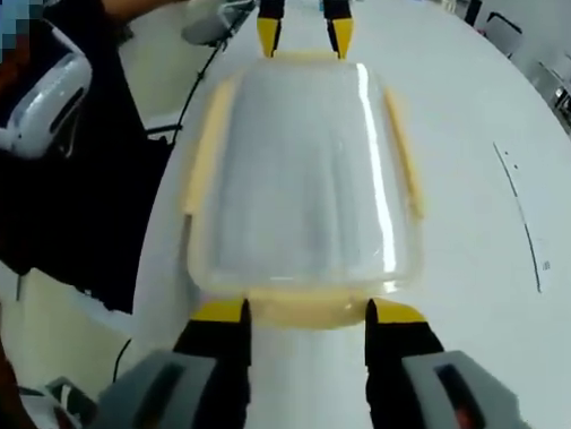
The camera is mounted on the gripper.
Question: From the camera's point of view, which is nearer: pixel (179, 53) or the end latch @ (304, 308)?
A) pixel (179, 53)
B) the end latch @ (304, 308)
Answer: B) the end latch @ (304, 308)

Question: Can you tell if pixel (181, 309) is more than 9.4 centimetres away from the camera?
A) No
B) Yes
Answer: B) Yes

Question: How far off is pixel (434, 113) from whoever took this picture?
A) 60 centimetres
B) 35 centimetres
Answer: B) 35 centimetres

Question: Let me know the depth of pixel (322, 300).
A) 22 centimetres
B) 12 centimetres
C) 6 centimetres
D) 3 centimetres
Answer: B) 12 centimetres

